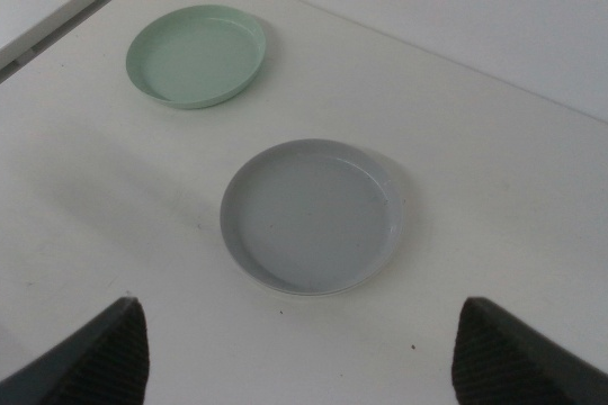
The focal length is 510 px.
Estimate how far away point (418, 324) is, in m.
0.459
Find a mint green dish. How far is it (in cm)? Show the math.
Pixel: (195, 57)
Endpoints: (126, 57), (262, 57)
Size in pixels = 262 - 126 = 136 px
Real size ≈ 18.4 cm
Depth = focal length * real size / size in pixels = 510 * 18.4 / 136 = 69.0 cm
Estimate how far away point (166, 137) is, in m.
0.617
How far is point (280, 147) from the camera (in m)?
0.571
